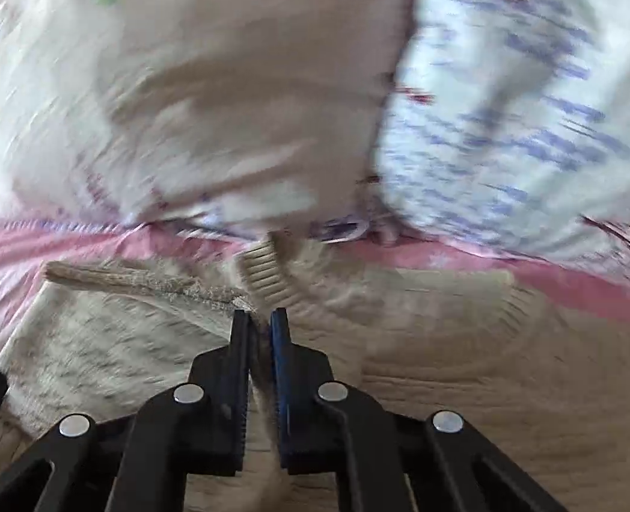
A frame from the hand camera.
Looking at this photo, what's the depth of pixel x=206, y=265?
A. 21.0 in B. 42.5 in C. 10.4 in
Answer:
C.
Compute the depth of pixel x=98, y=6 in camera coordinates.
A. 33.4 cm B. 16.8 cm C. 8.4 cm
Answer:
B.
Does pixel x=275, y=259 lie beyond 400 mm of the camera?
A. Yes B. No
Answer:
B.
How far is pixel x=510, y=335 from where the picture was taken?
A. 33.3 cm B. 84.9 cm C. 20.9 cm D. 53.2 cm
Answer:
C.
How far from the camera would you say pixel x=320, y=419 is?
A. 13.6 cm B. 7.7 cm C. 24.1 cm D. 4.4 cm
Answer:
B.
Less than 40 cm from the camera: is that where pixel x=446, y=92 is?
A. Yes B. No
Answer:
A.
